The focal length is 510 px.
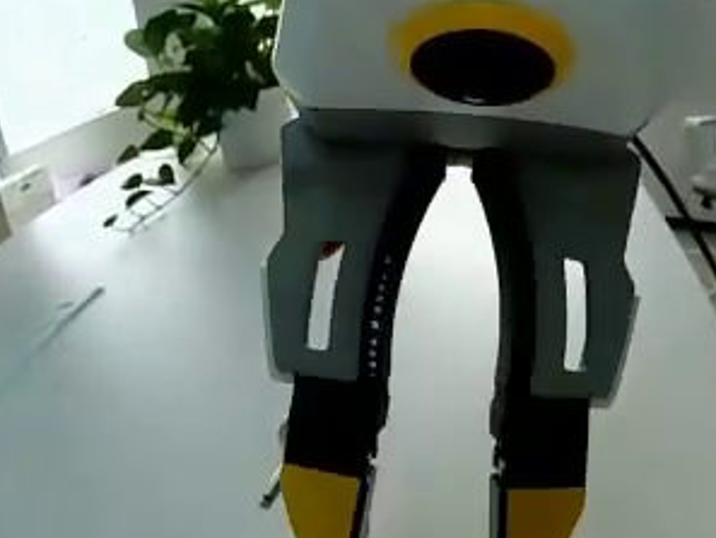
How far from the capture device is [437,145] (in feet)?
0.388

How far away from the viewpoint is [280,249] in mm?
126

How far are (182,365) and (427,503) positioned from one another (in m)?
0.212

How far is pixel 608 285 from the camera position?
0.369 ft

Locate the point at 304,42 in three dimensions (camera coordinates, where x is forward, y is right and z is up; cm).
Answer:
(7.8, -0.9, 3.8)

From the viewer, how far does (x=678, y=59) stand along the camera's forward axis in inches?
2.67

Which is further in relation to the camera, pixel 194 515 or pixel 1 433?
pixel 1 433

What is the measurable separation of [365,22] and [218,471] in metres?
0.238

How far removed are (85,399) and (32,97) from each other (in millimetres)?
3869

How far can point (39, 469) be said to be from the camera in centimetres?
27.2

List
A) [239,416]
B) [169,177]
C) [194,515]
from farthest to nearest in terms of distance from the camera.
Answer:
[169,177] > [239,416] > [194,515]

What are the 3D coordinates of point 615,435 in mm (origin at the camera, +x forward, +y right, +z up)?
(221, 129, -78)

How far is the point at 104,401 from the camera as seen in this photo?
0.324m

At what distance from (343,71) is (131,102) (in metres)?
0.788

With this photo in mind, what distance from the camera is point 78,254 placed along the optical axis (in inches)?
25.97

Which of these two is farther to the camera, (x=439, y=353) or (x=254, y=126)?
(x=254, y=126)

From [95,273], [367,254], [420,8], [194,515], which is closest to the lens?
[420,8]

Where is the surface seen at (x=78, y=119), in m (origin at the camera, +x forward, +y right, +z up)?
(3.119, -1.939, 1.153)

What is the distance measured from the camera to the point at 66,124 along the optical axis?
3161 millimetres

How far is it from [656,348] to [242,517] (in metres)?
0.258

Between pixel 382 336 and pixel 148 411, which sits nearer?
pixel 382 336

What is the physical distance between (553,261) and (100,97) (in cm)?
358.3

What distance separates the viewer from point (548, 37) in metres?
0.067
